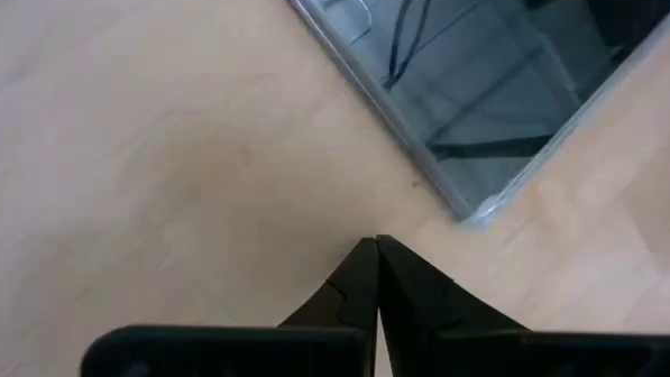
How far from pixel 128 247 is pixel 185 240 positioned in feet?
0.046

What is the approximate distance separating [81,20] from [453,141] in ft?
0.369

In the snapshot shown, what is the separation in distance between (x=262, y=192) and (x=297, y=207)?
1.1 cm

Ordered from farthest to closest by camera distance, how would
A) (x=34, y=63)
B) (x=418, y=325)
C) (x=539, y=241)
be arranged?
(x=539, y=241), (x=34, y=63), (x=418, y=325)

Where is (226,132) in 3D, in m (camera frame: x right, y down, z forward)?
(-0.030, -0.015, 0.100)

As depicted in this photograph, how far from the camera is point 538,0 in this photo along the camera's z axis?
0.445ft

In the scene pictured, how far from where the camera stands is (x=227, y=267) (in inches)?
3.98

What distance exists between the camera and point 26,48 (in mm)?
84

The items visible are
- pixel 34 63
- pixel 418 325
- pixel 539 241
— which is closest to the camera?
pixel 418 325

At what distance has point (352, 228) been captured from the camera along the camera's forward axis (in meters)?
0.113

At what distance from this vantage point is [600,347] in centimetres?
3.4

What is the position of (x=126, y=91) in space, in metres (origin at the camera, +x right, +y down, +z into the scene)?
(-0.053, -0.025, 0.091)

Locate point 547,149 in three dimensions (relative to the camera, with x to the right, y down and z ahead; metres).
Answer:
(0.081, -0.015, 0.138)

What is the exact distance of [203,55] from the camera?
0.097m

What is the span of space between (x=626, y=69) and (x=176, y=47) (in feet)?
0.568

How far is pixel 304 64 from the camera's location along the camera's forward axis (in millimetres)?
107

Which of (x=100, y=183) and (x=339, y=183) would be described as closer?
(x=100, y=183)

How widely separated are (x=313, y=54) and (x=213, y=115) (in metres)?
0.034

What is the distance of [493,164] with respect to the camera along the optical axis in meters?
0.130

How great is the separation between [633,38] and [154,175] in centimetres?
19.0

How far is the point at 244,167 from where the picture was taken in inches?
4.01

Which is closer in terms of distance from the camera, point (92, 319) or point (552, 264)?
point (92, 319)

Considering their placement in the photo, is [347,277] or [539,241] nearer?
[347,277]
